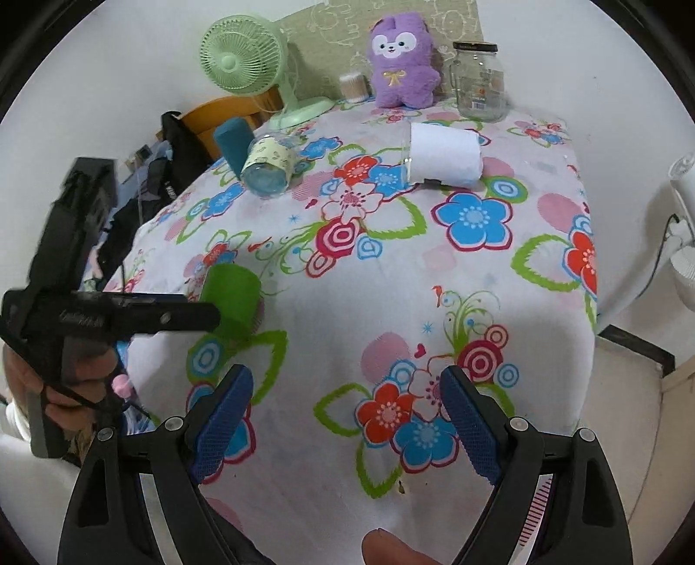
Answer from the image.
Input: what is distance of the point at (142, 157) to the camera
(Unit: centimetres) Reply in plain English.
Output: Depth: 98.2 centimetres.
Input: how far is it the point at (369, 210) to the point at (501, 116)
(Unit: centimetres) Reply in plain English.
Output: About 32.0 centimetres.
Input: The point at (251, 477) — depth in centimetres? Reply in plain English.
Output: Somewhere near 14.8 centimetres.
